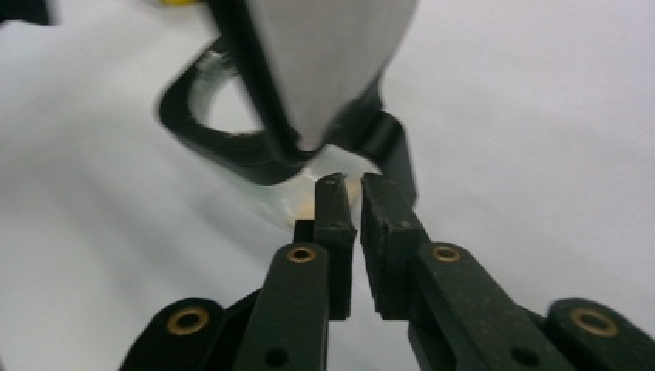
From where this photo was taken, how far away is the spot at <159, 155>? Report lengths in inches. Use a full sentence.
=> Seen from the camera, the spot at <159, 155> lies at a depth of 9.7 in.
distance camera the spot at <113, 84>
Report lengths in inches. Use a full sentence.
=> From the lens, the spot at <113, 84> is about 11.9 in away.
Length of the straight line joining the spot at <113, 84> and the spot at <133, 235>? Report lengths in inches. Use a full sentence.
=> The distance separating the spot at <113, 84> and the spot at <133, 235> is roughly 6.5 in.
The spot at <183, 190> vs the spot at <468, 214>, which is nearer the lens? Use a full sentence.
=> Weighing the spot at <183, 190> against the spot at <468, 214> for camera distance, the nearer is the spot at <468, 214>.
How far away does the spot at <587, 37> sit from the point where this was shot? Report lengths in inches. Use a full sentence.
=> The camera is separated from the spot at <587, 37> by 8.2 in.
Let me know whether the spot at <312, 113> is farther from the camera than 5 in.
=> no
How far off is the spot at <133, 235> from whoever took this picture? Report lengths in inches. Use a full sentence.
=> In camera coordinates, the spot at <133, 235> has a depth of 8.5 in.
